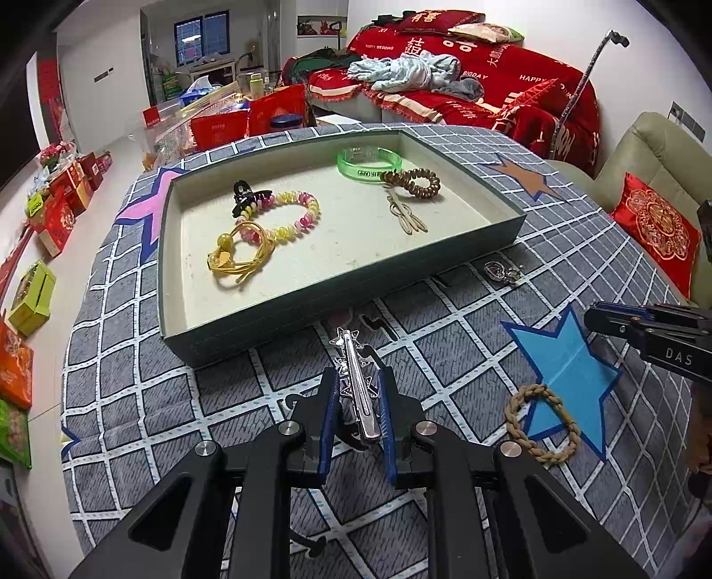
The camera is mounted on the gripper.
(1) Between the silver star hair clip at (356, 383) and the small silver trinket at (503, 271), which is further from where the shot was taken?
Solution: The small silver trinket is more distant.
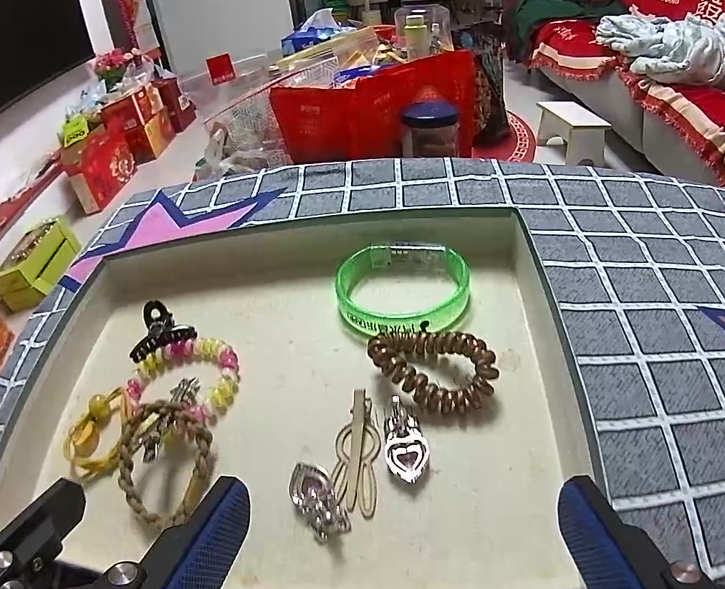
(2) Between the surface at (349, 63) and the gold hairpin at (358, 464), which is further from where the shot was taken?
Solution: The surface at (349, 63) is more distant.
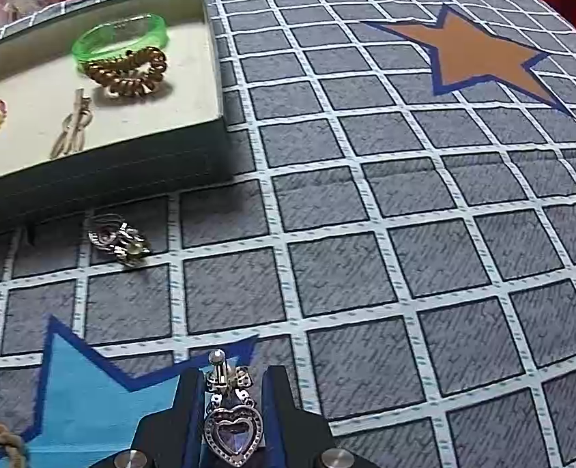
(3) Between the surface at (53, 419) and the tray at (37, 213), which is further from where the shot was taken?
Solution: The tray at (37, 213) is more distant.
